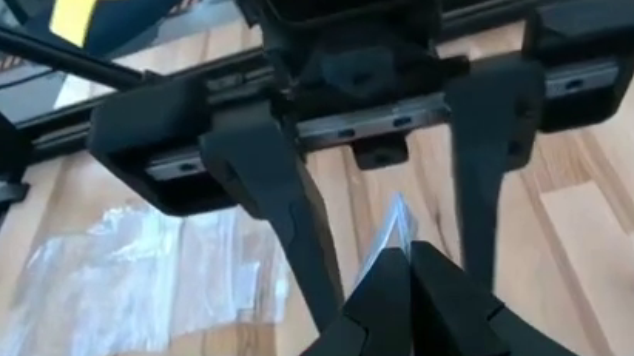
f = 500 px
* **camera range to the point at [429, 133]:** 18 in
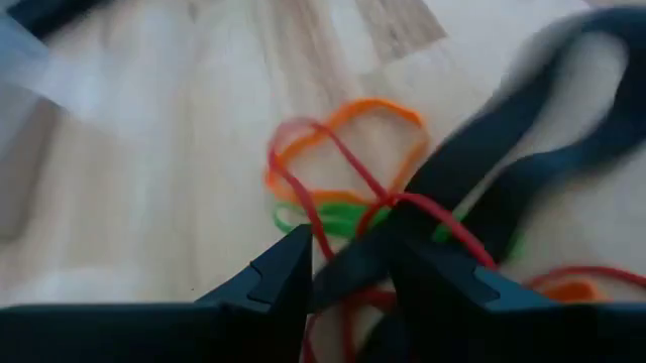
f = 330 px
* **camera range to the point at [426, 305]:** 3 in
